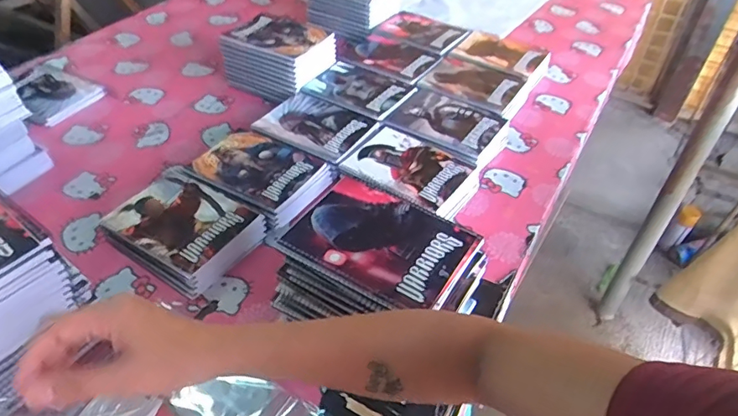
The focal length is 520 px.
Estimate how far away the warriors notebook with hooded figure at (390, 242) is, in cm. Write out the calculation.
Edges: (308, 210), (456, 284)
Physical span: about 20.1 cm
Span in pixels = sqrt((456 - 308)^2 + (284 - 210)^2) = 165 px
Depth = focal length * physical span / span in pixels = 520 * 20.1 / 165 = 63.3 cm
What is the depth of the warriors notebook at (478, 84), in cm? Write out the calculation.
Edges: (433, 68), (523, 102)
Physical span: about 21.4 cm
Span in pixels = sqrt((523 - 433)^2 + (102 - 68)^2) = 96 px
Depth = focal length * physical span / span in pixels = 520 * 21.4 / 96 = 115.9 cm
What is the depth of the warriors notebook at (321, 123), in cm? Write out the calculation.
Edges: (251, 127), (376, 123)
Physical span: about 24.3 cm
Span in pixels = sqrt((376 - 251)^2 + (127 - 123)^2) = 125 px
Depth = focal length * physical span / span in pixels = 520 * 24.3 / 125 = 101.1 cm
